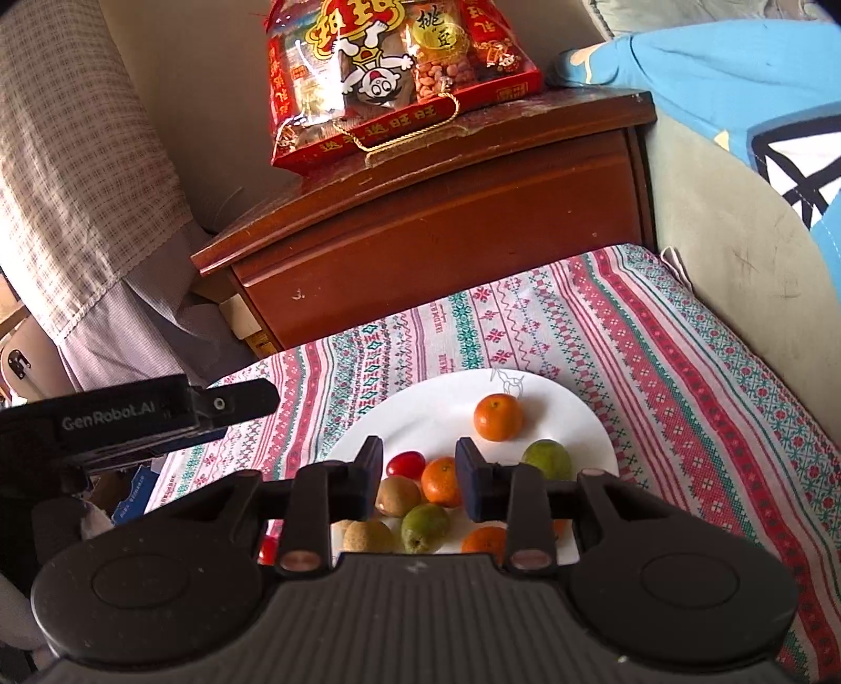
Q1. How wide must the gripper open to fit around the small orange at (498,416) (cm)?
A1. 3.1 cm or so.

Q2. How far are the green fruit at (424,528) and the cloth at (702,426) from each other (cm)?
A2. 17.7 cm or so.

Q3. What's nearer the camera in this picture, the small orange at (498,416) or the green fruit at (424,528)?
A3. The green fruit is closest.

Q4. From this vantage point, how far off is the red tomato at (410,464) (cm)?
A4. Somewhere near 24.6 cm.

Q5. Give the depth of the cloth at (702,426) relative to the camera. Answer in cm.
A5. Approximately 18.9 cm.

